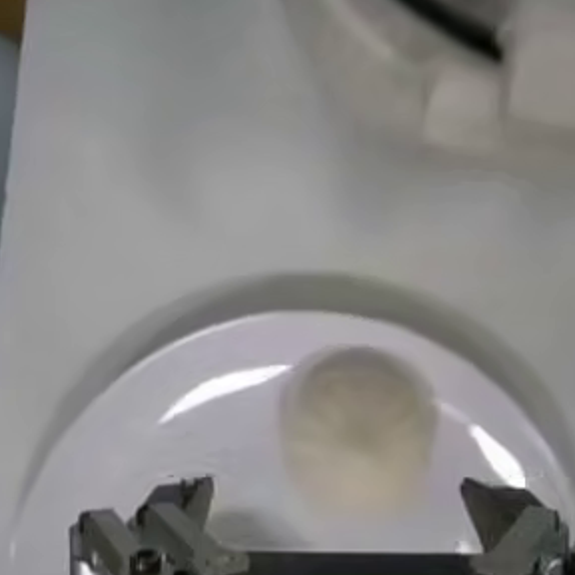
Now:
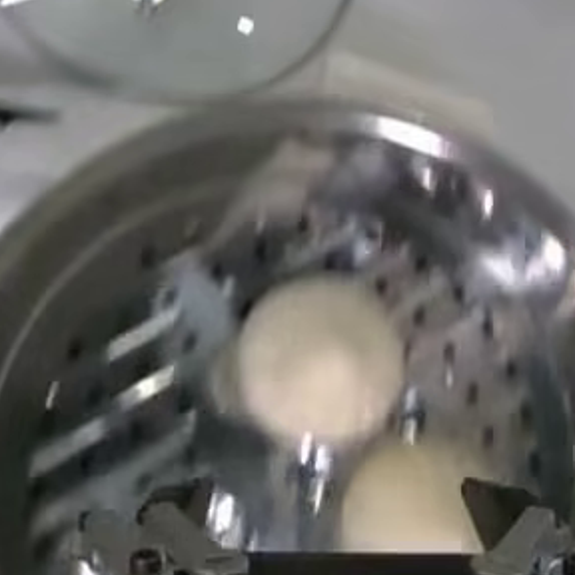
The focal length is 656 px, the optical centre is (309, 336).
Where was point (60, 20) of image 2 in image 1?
out of view
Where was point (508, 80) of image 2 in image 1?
out of view
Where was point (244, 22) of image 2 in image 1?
out of view
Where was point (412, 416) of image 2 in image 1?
out of view
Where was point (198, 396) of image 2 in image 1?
out of view
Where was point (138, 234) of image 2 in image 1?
out of view
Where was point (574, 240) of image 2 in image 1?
out of view
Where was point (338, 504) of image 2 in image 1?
out of view
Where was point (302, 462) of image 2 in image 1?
out of view
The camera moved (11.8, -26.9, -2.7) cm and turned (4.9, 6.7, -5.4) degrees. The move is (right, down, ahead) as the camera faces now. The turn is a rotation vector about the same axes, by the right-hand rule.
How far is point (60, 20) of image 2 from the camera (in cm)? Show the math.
Match in image 1: out of view, so can't triangulate
Estimated depth ≈ 47.8 cm
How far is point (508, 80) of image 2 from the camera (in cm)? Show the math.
Match in image 1: out of view, so can't triangulate
Estimated depth ≈ 52.7 cm
